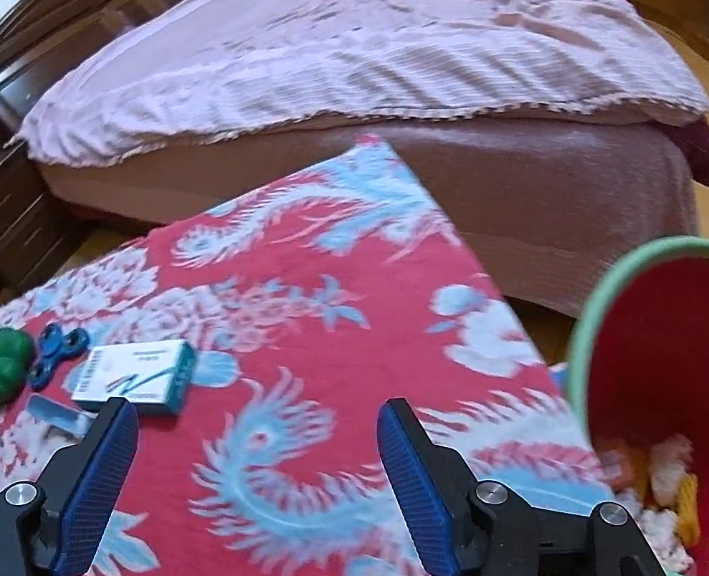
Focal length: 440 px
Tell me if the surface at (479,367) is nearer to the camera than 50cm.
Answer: yes
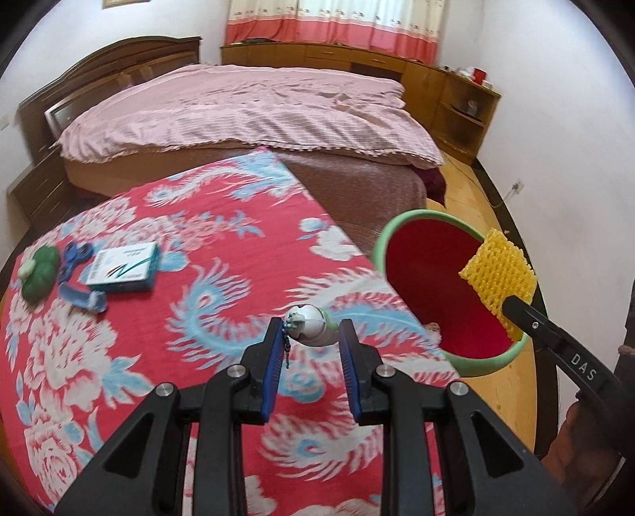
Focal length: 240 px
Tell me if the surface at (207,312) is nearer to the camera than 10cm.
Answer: no
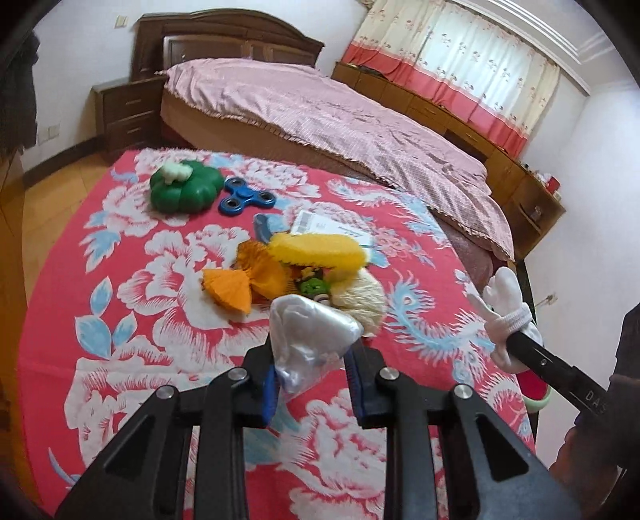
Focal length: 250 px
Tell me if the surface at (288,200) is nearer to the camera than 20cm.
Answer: no
